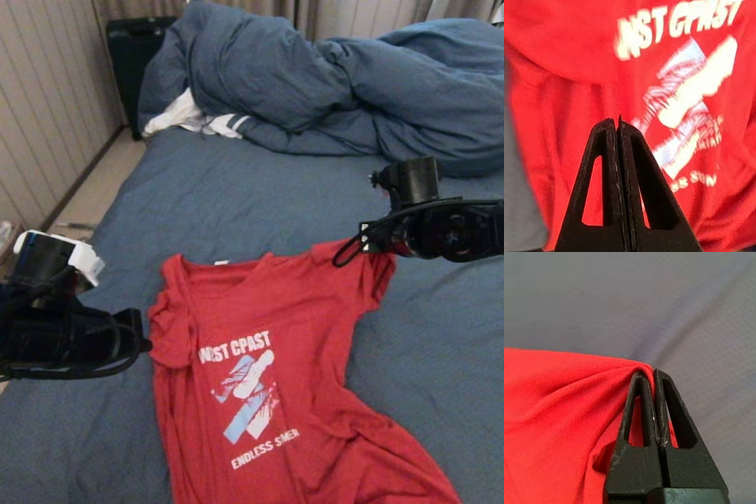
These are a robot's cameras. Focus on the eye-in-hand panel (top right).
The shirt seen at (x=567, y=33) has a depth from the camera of 8 in.
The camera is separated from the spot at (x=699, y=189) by 13 in.
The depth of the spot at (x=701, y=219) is 13 in.
